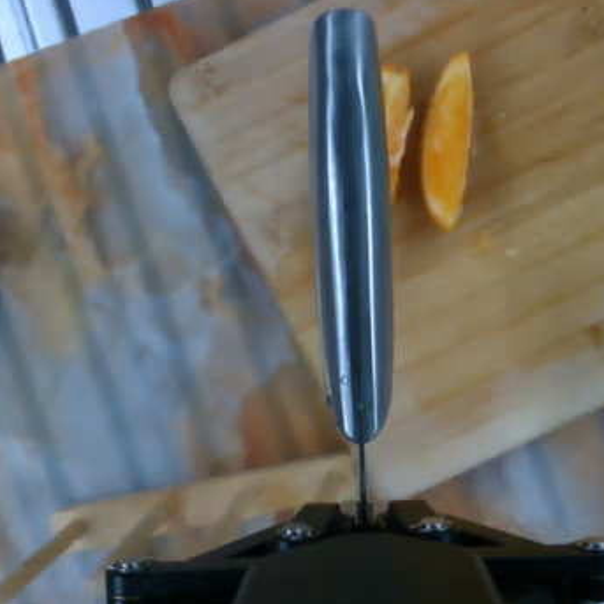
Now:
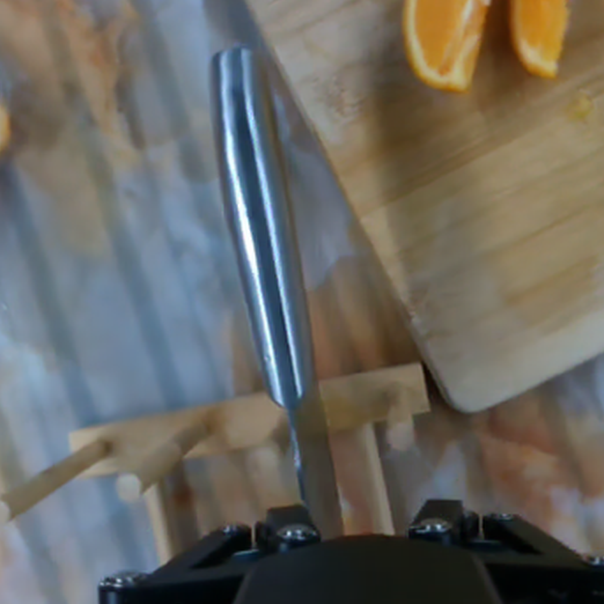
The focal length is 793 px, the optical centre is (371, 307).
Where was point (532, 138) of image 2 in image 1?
[444, 268]
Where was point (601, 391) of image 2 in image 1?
[511, 481]
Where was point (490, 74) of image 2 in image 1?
[405, 214]
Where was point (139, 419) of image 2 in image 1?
[107, 501]
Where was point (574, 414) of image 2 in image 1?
[489, 500]
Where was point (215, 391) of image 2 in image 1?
[175, 476]
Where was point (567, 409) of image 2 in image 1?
[482, 496]
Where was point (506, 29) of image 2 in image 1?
[417, 180]
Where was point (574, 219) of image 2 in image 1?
[480, 338]
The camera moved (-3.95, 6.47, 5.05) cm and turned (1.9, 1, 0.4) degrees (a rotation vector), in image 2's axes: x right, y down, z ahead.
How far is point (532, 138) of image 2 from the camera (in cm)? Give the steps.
In image 1: (444, 268)
Lens distortion: small
With the camera's turn undone = (444, 268) rotated by (-1.9, -1, -0.4) degrees = (430, 294)
Shift in y = 294 - 138 = 156 px
Pixels from centre = 294 - 307 = -13 px
Depth = (focal length * move down - pixels from centre * move ahead) / shift = (793 * 6.47 - (-13) * 5.05) / 156 = (5130.71 - (-65.65)) / 156 = 5196.36 / 156 = 33.3 cm
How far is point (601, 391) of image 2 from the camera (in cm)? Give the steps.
In image 1: (511, 481)
Lens distortion: small
With the camera's turn undone = (511, 481) rotated by (-1.9, -1, -0.4) degrees = (499, 507)
Shift in y = 507 - 391 = 116 px
Pixels from centre = 507 - 307 = 200 px
Depth = (focal length * move down - pixels from centre * move ahead) / shift = (793 * 6.47 - 200 * 5.05) / 116 = (5130.71 - 1010) / 116 = 4120.71 / 116 = 35.5 cm
